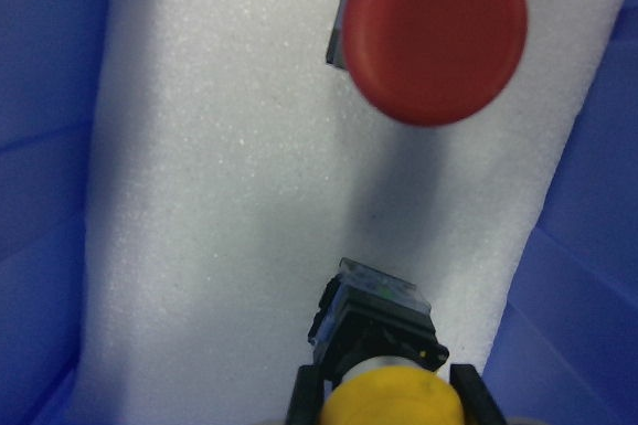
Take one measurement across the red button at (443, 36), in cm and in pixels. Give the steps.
Physical size ≈ 3.7 cm
Endpoints: (342, 36), (524, 36)
Apparent size = 524 − 342 = 182 px
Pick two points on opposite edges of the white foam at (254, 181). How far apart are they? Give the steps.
Physical size ≈ 18.2 cm
Endpoints: (92, 169), (541, 203)
Apparent size = √((541 − 92)² + (203 − 169)²) = 450 px
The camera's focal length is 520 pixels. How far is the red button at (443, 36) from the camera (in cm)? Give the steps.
Distance = focal length × physical size ÷ apparent size = 520 × 3.7 ÷ 182 = 10.6 cm
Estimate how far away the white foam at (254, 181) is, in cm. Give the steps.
Distance = focal length × physical size ÷ apparent size = 520 × 18.2 ÷ 450 = 21.0 cm
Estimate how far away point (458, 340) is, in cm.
23.5
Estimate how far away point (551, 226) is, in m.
0.206
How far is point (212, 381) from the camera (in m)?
0.232
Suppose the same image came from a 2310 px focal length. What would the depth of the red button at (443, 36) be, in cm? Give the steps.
Distance = focal length × physical size ÷ apparent size = 2310 × 3.7 ÷ 182 = 47.0 cm
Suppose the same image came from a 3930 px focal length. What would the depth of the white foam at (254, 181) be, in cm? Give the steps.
Distance = focal length × physical size ÷ apparent size = 3930 × 18.2 ÷ 450 = 158.9 cm
